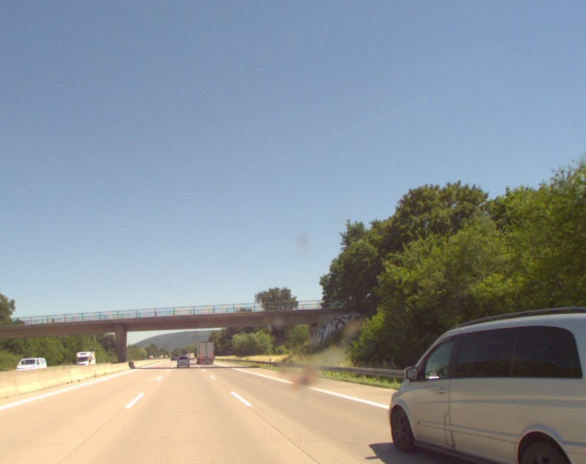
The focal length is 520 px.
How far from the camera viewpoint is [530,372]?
5481 millimetres

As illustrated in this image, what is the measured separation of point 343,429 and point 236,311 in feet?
172

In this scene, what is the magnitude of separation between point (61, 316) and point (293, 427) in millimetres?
60095

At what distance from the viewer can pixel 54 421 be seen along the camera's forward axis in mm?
10853

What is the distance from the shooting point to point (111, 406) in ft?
47.2

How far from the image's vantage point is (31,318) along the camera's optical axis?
62181 millimetres

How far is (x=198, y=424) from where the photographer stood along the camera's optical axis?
1073 cm

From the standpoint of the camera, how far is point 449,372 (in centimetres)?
654

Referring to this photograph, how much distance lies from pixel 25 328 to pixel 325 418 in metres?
61.6

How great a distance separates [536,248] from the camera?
76.3 feet

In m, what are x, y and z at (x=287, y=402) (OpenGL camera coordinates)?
(-0.18, -5.13, -15.67)

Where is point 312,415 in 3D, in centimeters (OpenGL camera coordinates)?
(47, -441, -1261)

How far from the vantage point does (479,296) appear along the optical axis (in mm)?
26217

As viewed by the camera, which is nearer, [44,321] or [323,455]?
[323,455]

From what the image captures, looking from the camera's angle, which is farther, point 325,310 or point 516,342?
point 325,310

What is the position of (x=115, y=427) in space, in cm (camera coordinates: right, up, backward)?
(-377, -403, -1006)

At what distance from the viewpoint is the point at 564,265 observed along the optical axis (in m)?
21.7

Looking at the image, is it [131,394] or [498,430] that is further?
[131,394]

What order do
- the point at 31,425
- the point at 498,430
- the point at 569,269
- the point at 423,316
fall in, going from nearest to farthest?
1. the point at 498,430
2. the point at 31,425
3. the point at 569,269
4. the point at 423,316

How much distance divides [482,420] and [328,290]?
68.5 meters

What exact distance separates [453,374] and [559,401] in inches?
61.9

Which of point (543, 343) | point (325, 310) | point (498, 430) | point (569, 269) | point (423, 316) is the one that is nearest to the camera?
point (543, 343)

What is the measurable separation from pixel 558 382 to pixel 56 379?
85.1 feet
